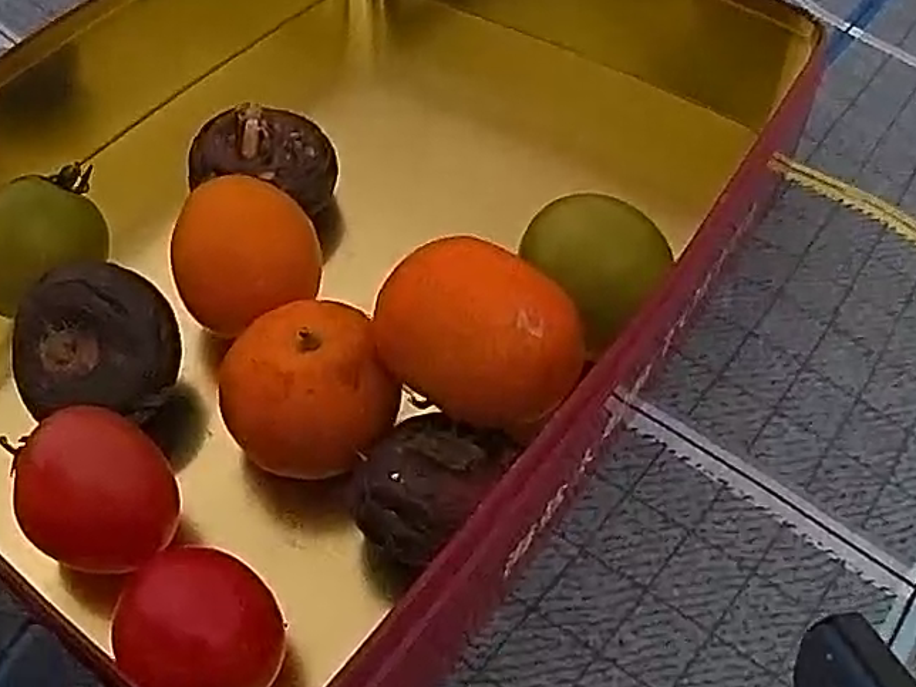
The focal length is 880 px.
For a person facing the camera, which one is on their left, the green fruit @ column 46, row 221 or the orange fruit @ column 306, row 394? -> The orange fruit
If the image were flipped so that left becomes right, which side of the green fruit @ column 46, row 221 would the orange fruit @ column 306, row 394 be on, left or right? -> Left
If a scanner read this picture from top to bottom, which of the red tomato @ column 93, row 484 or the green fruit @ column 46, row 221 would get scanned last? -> The red tomato
